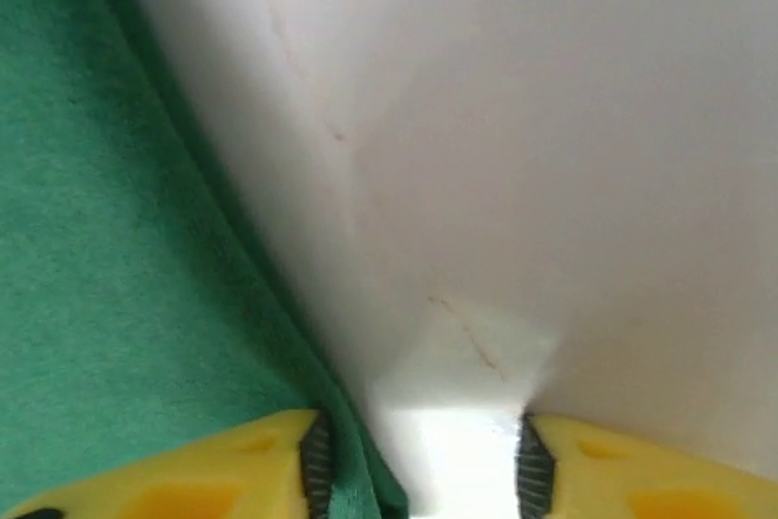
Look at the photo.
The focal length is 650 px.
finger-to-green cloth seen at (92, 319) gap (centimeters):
5.0
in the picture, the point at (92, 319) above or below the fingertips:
above
